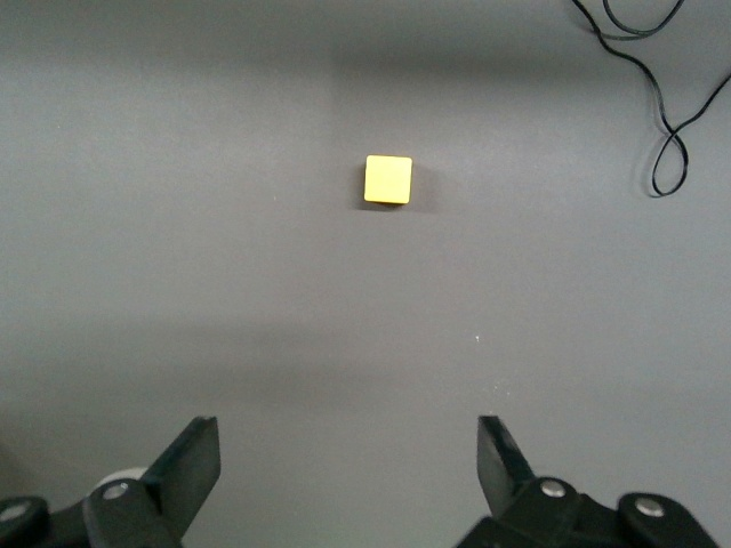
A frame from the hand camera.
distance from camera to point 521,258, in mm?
Point 521,258 sits about 545 mm away.
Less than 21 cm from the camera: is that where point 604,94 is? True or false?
False.
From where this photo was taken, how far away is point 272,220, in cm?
I'd estimate 55.5 cm.
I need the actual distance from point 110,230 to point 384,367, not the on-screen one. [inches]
It's about 15.6 in.
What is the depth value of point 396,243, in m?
Close to 0.550 m.
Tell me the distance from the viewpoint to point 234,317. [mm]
About 577 mm.
